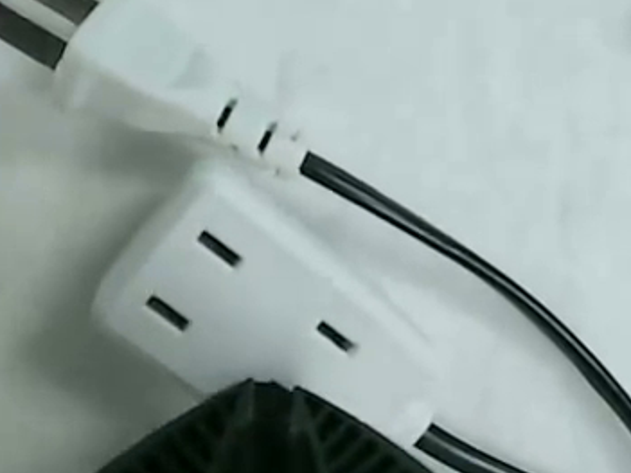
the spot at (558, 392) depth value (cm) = 16.3
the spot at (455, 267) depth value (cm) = 15.9
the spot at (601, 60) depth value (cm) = 16.3
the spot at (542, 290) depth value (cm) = 16.2
